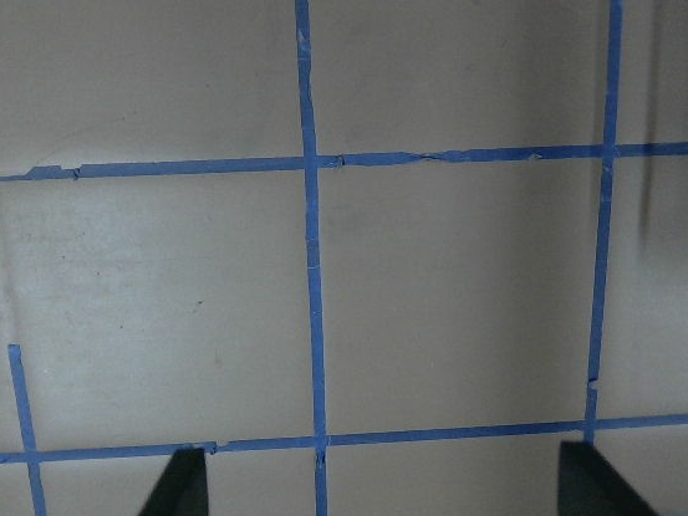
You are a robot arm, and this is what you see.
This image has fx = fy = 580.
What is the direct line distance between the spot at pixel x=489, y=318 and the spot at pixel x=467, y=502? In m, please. 0.175 meters.
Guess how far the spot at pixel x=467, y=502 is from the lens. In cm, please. 52.7 centimeters.
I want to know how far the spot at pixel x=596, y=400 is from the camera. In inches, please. 20.2 inches.
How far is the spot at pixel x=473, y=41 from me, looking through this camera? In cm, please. 43.7 centimeters.
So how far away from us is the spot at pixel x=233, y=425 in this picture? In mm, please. 496 millimeters.
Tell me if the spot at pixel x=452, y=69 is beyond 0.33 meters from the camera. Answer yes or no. Yes.
